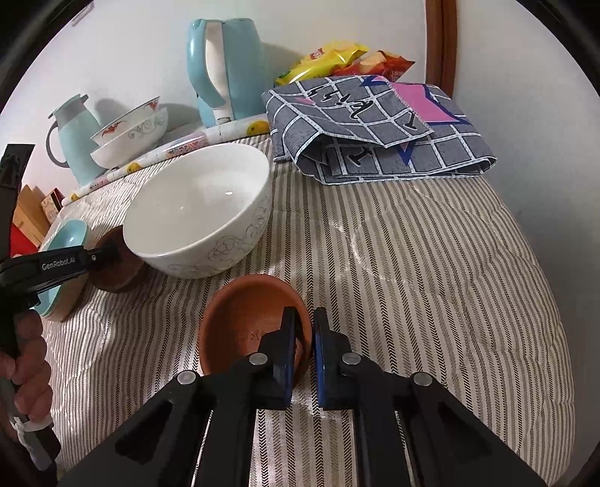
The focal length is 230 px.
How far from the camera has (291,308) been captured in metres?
0.11

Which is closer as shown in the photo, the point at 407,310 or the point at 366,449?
the point at 366,449

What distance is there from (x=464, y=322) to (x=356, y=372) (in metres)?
0.11

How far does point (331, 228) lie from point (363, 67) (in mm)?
269

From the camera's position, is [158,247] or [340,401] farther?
[158,247]

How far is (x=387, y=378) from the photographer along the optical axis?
66mm

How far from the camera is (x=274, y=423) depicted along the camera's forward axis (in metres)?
0.11

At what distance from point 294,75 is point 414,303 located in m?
0.39

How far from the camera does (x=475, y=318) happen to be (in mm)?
128

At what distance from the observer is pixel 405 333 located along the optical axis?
0.13 m

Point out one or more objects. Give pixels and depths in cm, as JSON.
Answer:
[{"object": "orange-brown clay saucer", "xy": [248, 318], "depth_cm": 12.6}, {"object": "striped quilted cover", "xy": [431, 262], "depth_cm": 15.8}, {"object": "faint line drawing", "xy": [228, 248], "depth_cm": 13.2}]

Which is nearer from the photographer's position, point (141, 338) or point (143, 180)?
point (141, 338)

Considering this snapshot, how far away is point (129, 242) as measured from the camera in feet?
0.40

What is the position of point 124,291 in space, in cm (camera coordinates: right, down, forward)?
(-15.7, 3.2, 15.4)

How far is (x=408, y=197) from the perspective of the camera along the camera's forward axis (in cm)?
20.2

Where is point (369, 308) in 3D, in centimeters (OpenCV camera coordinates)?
(4.2, 3.5, 14.4)

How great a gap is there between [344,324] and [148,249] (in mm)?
144

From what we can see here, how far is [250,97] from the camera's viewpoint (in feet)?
0.98
